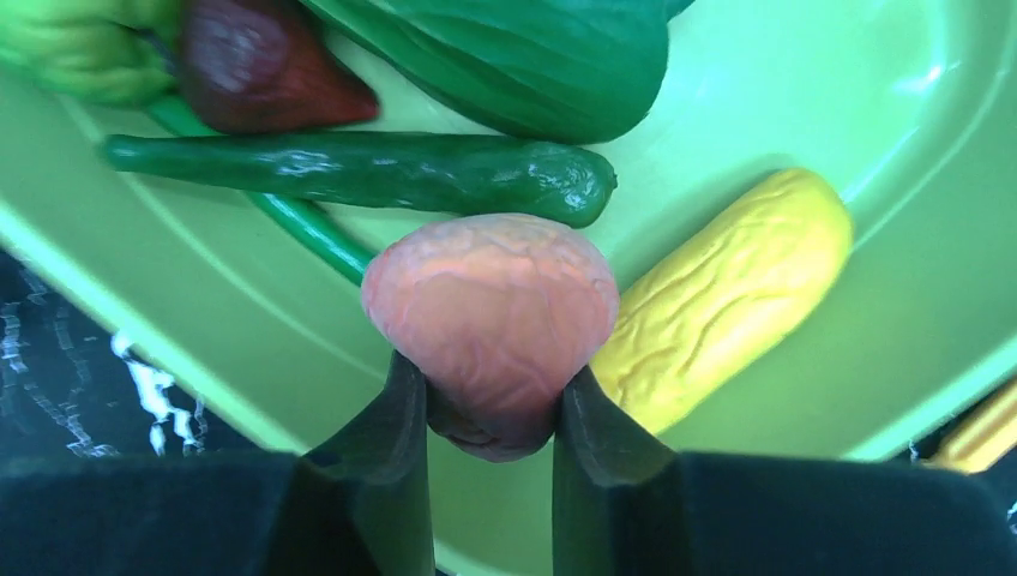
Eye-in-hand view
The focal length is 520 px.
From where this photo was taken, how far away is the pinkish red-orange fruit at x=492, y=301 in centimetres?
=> 10.6 centimeters
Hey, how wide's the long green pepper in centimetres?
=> 2.6 centimeters
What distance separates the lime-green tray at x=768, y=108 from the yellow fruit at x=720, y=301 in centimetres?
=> 7.8 centimeters
